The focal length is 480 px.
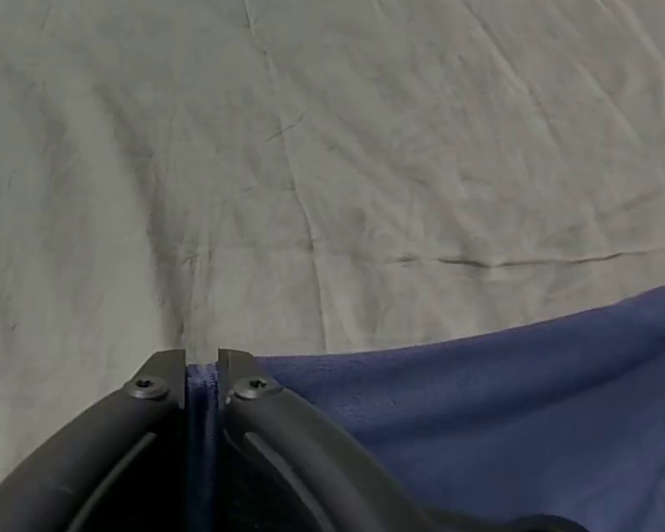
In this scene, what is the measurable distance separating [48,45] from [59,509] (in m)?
0.296

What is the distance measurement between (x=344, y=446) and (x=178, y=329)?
0.132 metres

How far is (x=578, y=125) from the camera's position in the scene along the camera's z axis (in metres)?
0.354

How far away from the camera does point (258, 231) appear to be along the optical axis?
0.753 ft

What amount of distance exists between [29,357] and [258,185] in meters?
0.138

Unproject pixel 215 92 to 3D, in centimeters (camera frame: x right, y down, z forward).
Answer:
(-6.8, -10.3, 26.5)

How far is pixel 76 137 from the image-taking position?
0.728ft

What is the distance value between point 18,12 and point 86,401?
27.9cm

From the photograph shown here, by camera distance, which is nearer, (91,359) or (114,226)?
(91,359)

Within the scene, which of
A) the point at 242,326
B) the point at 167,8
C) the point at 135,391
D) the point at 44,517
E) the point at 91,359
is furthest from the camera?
the point at 167,8

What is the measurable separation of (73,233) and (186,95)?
0.362 ft

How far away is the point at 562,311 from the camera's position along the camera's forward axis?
261mm

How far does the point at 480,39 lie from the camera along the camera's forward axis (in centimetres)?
37.5

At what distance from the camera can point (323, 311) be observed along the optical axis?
0.220m

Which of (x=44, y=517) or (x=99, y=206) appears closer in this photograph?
(x=44, y=517)

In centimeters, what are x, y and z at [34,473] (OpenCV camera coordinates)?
(-4.3, 3.6, 6.3)

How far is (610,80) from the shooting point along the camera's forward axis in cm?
41.4

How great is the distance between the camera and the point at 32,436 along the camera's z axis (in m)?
0.158

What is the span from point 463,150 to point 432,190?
4.7 cm

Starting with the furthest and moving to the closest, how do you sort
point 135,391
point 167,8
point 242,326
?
point 167,8 → point 242,326 → point 135,391

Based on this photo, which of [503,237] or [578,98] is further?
[578,98]

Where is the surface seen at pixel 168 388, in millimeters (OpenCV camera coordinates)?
(-32, 26, 94)

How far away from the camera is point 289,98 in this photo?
0.913 ft
